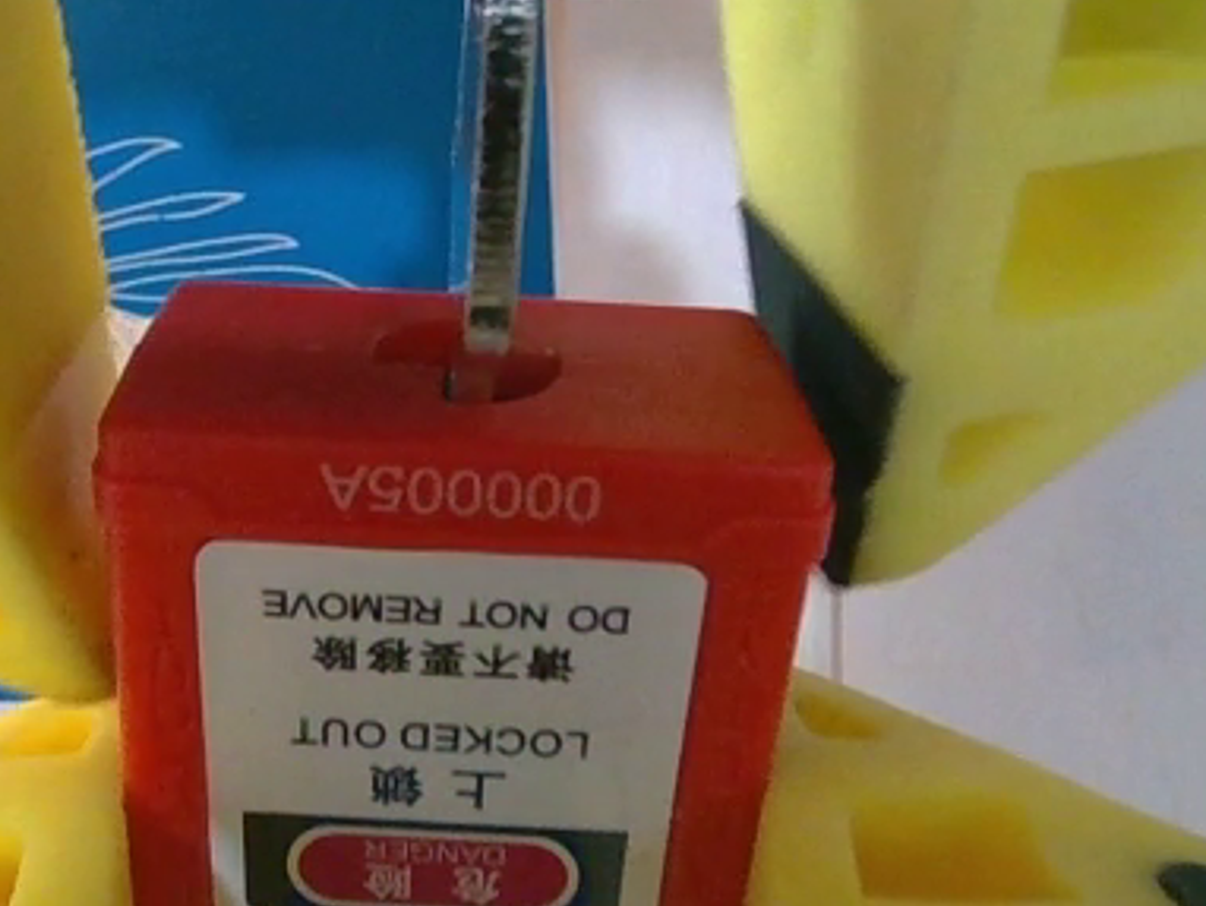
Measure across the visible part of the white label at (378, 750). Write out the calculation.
True size: about 2.6 cm
Edges: (208, 743), (677, 764)
Size in pixels = sqrt((677 - 208)^2 + (764 - 743)^2) = 469 px
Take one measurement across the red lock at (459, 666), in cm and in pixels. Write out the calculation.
True size: about 3.7 cm
Edges: (116, 647), (785, 684)
Size in pixels = sqrt((785 - 116)^2 + (684 - 647)^2) = 670 px
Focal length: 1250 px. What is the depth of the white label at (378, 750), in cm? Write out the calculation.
Distance = focal length * true size / size in pixels = 1250 * 2.6 / 469 = 6.9 cm
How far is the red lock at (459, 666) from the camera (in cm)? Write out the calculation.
Distance = focal length * true size / size in pixels = 1250 * 3.7 / 670 = 6.9 cm
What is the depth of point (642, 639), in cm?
6.6
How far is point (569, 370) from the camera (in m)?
0.071
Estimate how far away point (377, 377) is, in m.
0.070
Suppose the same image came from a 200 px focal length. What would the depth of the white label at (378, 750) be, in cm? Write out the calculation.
Distance = focal length * true size / size in pixels = 200 * 2.6 / 469 = 1.1 cm
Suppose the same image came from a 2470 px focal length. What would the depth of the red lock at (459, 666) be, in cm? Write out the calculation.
Distance = focal length * true size / size in pixels = 2470 * 3.7 / 670 = 13.6 cm
